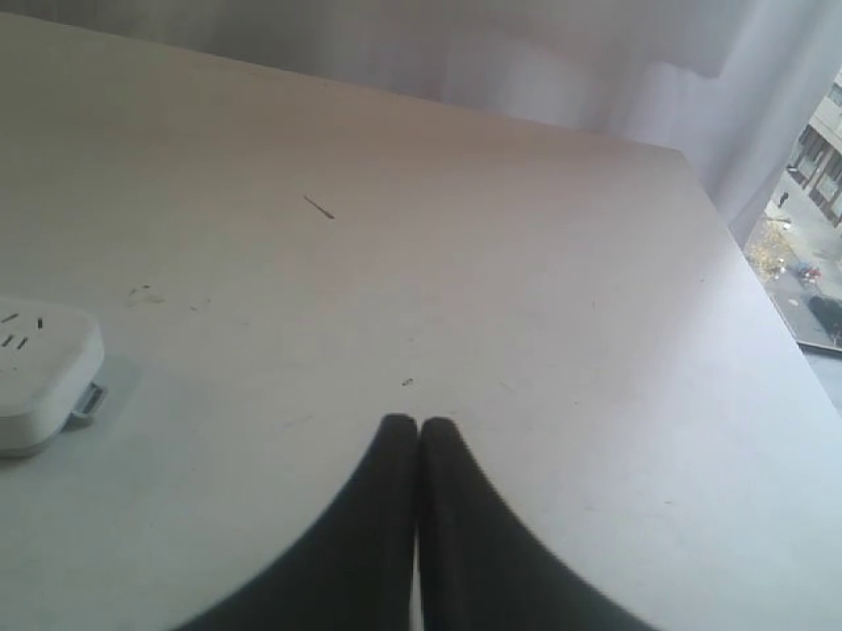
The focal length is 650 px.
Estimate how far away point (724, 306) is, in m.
0.440
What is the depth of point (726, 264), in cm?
48.6
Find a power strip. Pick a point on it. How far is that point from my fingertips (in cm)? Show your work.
Where the fingertips would meet: at (416, 456), depth ≈ 12.0 cm
Power strip: at (50, 342), depth ≈ 27.9 cm
Forward = object depth - fingertip depth = 27.9 - 12.0 = 15.9 cm
Right of the fingertips ≈ -15.7 cm
Down from the fingertips ≈ -0.7 cm
Distance = sqrt(forward^2 + right^2 + down^2) = sqrt(15.9^2 + (-15.7)^2 + (-0.7)^2) = 22.4 cm
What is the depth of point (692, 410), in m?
0.353
